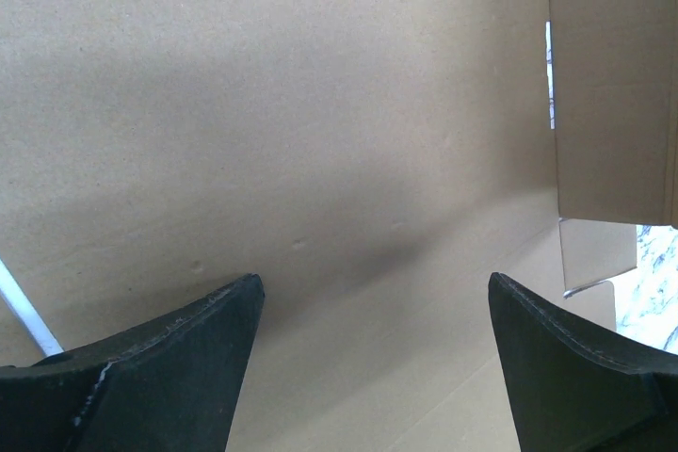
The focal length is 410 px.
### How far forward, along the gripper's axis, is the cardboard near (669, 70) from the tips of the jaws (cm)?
The cardboard near (669, 70): 9.8 cm.

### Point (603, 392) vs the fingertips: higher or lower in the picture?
Point (603, 392) is lower in the picture.

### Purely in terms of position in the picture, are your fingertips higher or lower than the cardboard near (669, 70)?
In the picture, the fingertips appear lower than the cardboard near (669, 70).

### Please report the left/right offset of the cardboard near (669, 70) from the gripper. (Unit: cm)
Close to 13.9 cm right.

